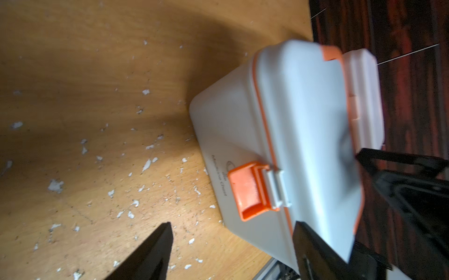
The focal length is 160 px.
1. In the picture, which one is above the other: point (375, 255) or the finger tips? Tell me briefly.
In the picture, the finger tips are above point (375, 255).
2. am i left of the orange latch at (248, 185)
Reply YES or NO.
YES
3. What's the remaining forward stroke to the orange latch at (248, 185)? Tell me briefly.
The approach depth from the fingertips to the orange latch at (248, 185) is about 0.050 m.
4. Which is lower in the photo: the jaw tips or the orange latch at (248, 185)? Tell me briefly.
The jaw tips are lower in the photo.
